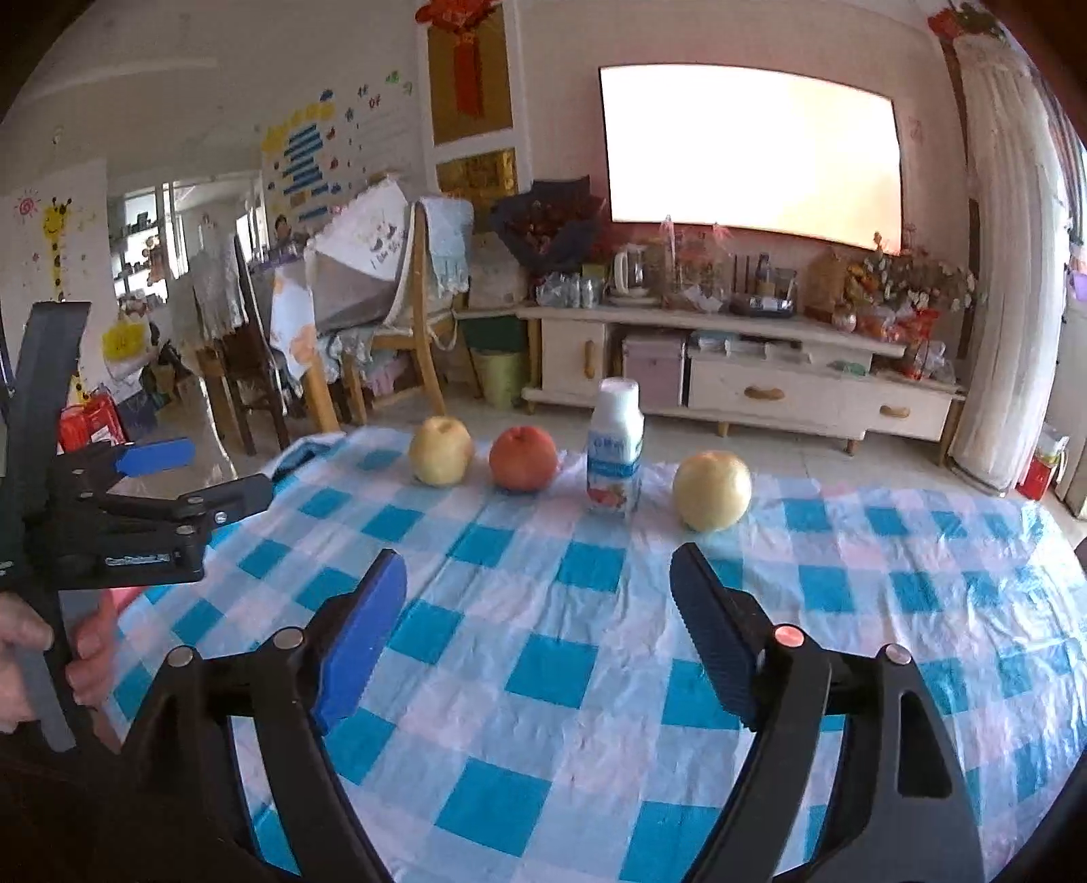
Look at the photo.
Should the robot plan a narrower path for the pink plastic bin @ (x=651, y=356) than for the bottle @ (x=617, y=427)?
No.
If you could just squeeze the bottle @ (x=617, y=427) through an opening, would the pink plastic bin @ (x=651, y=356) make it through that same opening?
No.
